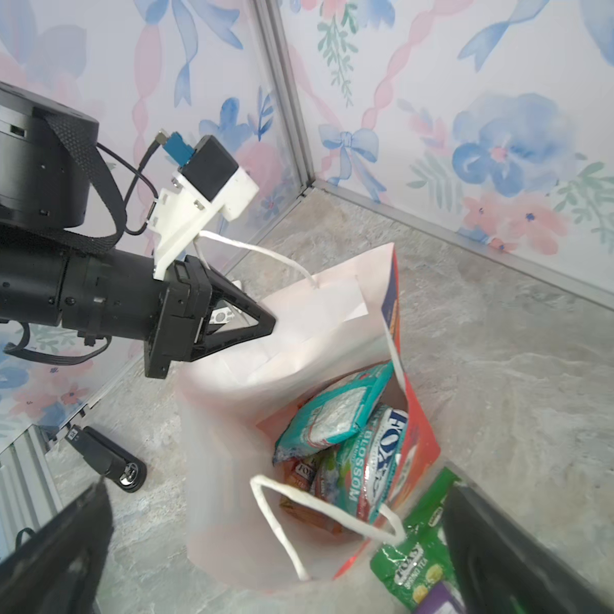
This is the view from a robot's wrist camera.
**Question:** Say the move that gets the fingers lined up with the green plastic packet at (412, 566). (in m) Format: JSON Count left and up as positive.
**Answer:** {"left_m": -0.142, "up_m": -0.299}

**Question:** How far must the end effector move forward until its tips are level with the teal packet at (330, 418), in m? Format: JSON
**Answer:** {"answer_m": 0.202}

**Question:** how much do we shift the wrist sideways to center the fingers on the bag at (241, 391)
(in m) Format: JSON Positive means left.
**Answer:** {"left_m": 0.031}

